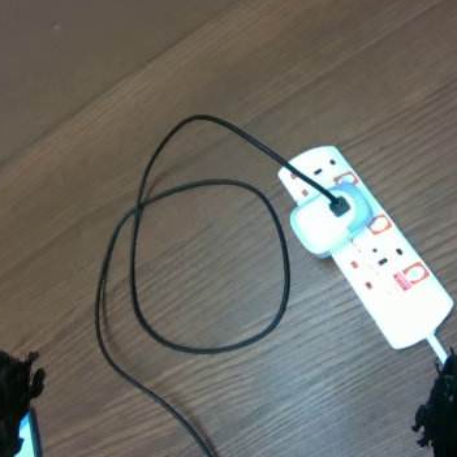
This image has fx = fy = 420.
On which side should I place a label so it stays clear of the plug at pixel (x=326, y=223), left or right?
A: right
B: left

B

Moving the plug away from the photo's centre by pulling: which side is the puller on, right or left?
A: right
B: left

A

